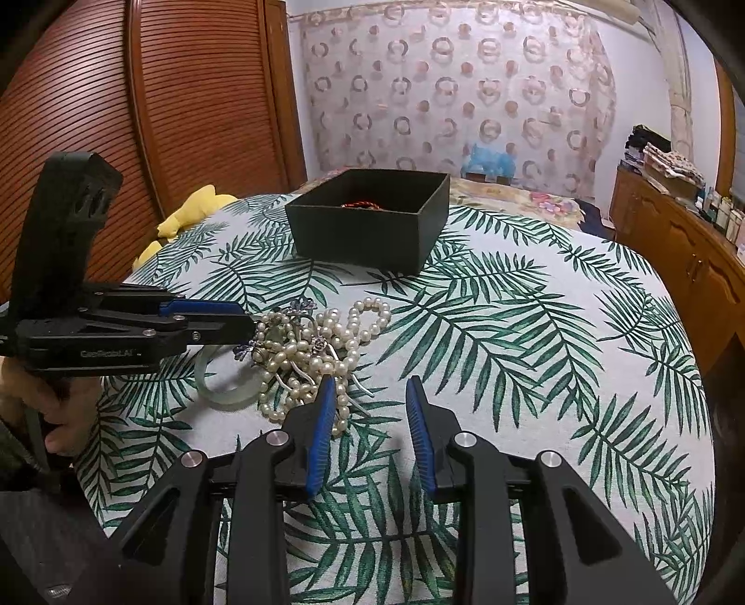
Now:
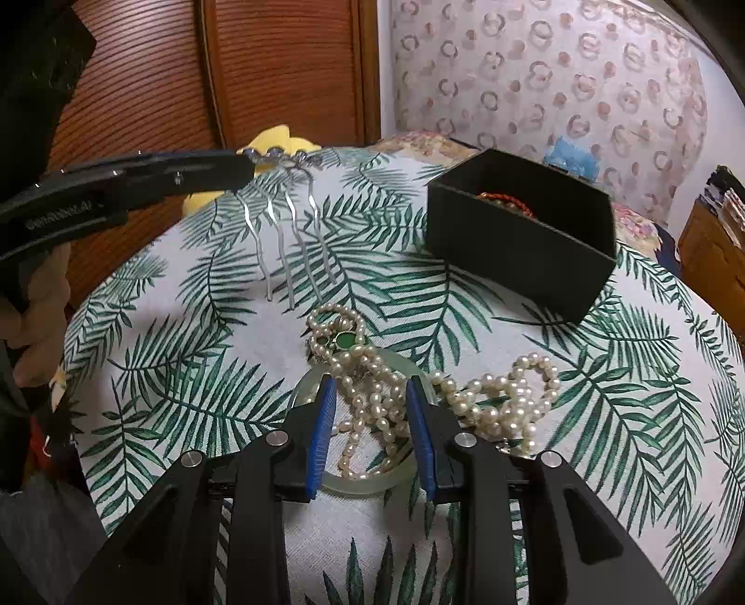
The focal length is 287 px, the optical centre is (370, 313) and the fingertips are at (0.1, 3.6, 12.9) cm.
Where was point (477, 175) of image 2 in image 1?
[338, 192]
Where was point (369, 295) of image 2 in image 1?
[256, 291]
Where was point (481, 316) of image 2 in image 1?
[332, 286]
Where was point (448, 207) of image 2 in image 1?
[301, 218]
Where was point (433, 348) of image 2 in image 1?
[294, 312]
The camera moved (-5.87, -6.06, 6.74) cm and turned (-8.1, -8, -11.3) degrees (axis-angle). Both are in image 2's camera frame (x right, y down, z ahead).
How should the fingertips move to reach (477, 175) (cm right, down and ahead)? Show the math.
Same point in image 1: (338, 192)
Lens distortion: too large to triangulate
Estimated depth: about 22.2 cm
Right of the camera: about 9.5 cm
Down from the camera: about -12.3 cm
Offset = (right, down, depth) - fingertips = (9.5, -12.3, 22.2) - (0.1, 3.6, 12.9) = (9.4, -15.9, 9.3) cm
Is that point where the fingertips would close? no
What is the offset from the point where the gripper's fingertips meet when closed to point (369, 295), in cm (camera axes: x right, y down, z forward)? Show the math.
Same point in image 1: (256, 291)
Lens distortion: too large to triangulate
Estimated depth: about 18.4 cm
Right of the camera = (x - centre x) * depth / focal length = (369 - 370) * 18.4 / 287 = -0.1 cm
Down from the camera = (y - centre y) * depth / focal length = (295 - 313) * 18.4 / 287 = -1.2 cm
Offset = (right, down, depth) - fingertips = (-0.1, -1.2, 18.4) - (0.1, 3.6, 12.9) = (-0.2, -4.8, 5.5) cm
Is that point where the fingertips would close? no
